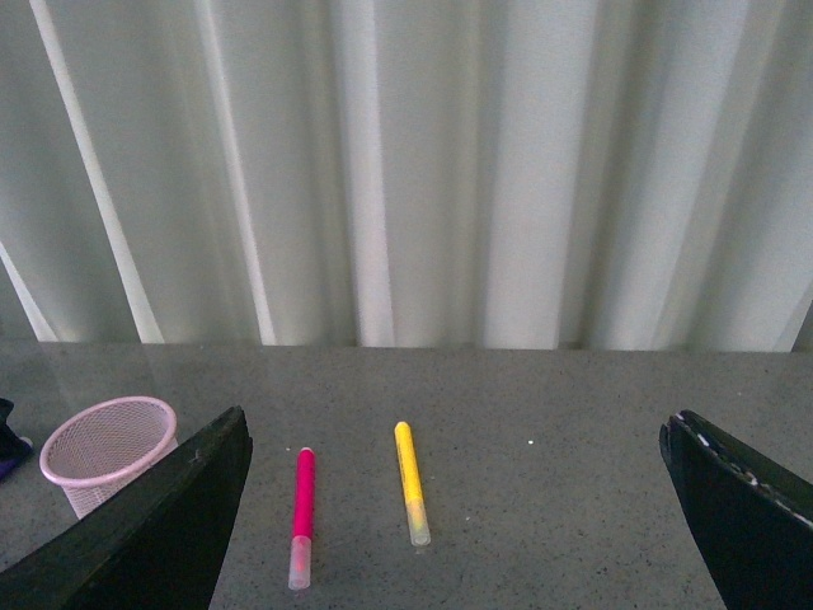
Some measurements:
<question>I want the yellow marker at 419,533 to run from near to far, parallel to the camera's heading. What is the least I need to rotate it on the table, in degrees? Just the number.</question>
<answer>7</answer>
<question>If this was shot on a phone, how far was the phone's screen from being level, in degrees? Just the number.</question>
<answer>62</answer>
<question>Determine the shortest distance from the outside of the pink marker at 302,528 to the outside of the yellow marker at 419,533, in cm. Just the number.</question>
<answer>7.6</answer>
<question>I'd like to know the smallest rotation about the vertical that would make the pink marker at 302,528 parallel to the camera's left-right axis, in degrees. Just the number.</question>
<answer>83</answer>
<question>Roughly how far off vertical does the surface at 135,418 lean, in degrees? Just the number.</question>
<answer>24</answer>
